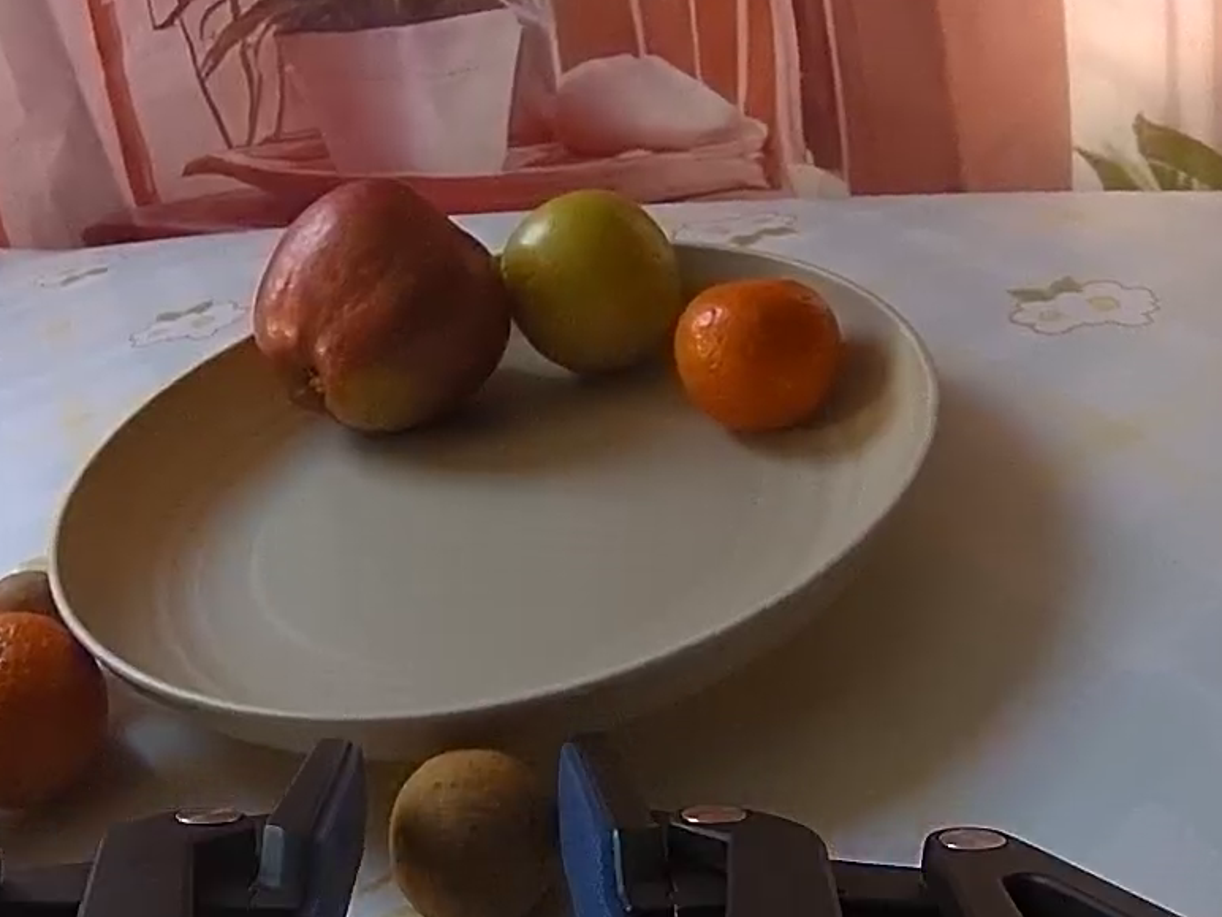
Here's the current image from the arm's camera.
Relative to the cream plate at 534,567, is the small brown fuzzy kiwi-like fruit at 474,818 up or down in the image?
Down
The green fruit at 588,260 doesn't move. Which direction in the frame, up or down, does the small brown fuzzy kiwi-like fruit at 474,818 have to travel to reach it?
Up
If the robot picked up the green fruit at 588,260 and set it down at the small brown fuzzy kiwi-like fruit at 474,818, would the object move farther from the camera or closer to the camera?
Closer
Using the small brown fuzzy kiwi-like fruit at 474,818 as the baseline, is the cream plate at 534,567 closer to the camera or farther from it?
Farther
For grasp planning: is the width of the green fruit at 588,260 more than 1.9 centimeters? Reply YES or NO.
YES
